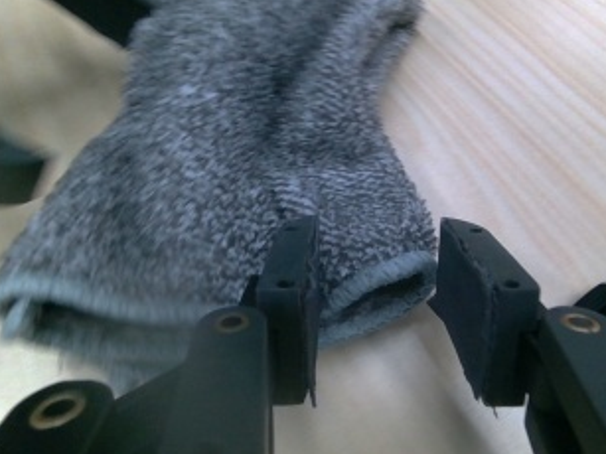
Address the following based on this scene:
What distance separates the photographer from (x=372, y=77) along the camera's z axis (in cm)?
14.8

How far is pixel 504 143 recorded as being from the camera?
14.0 cm

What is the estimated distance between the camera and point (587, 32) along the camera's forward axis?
0.155 metres

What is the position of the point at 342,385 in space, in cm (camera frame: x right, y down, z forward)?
(1.1, 4.3, 11.6)

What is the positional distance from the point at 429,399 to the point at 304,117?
0.080 m

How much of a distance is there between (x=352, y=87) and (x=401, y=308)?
0.061 metres

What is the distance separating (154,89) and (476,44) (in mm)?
123

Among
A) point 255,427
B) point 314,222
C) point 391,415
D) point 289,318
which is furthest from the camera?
point 391,415

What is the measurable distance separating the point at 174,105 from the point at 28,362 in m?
0.092

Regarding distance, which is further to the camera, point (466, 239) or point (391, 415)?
point (391, 415)

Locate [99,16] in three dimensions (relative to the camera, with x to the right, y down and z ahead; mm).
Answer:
(-70, -73, 155)

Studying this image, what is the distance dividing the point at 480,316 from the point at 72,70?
0.626 feet

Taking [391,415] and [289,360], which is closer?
[289,360]

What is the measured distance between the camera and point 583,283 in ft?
0.381

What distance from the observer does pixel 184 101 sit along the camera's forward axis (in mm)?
102

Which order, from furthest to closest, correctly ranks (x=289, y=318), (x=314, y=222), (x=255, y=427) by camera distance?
(x=314, y=222), (x=289, y=318), (x=255, y=427)

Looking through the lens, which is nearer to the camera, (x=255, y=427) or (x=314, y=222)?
(x=255, y=427)

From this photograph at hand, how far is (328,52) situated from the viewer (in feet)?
0.413

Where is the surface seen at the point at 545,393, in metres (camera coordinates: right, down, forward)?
(0.036, 0.025, 0.060)

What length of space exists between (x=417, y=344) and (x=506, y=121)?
0.084m

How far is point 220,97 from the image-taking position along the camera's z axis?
10.4 centimetres

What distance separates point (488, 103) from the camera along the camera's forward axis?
14.8 cm

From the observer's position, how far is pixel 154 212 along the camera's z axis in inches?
3.57
